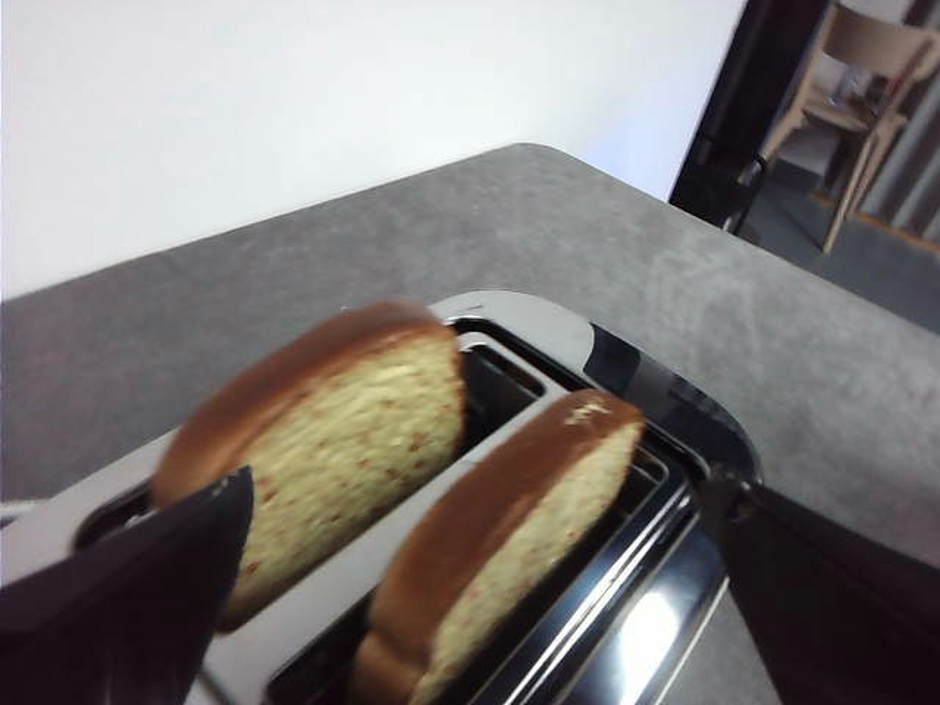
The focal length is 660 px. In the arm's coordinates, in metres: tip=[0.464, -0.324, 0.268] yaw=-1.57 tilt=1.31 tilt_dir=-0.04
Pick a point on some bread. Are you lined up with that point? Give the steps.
Bread: at (517, 513)
Going straight down, the gripper lands at: (462, 573)
Offset right in the picture ≈ 0.012 m
Offset up in the picture ≈ 0.013 m
Picture right, in the arm's axes = (cos(yaw), sin(yaw)) = (cos(-1.57), sin(-1.57)) = (0.001, -1.000)
Picture up, in the arm's axes = (-sin(yaw), cos(yaw)) = (1.000, 0.001)
Move = offset right · picture right + offset up · picture up = 0.012 · (0.001, -1.000) + 0.013 · (1.000, 0.001) = (0.013, -0.012) m
Target = tip + move = (0.464, -0.324) + (0.013, -0.012) = (0.477, -0.336) m
Distance to move = √(0.013² + (-0.012)²) = 0.018 m
Lined up (within 0.02 m)? 0.018 < 0.02, so yes
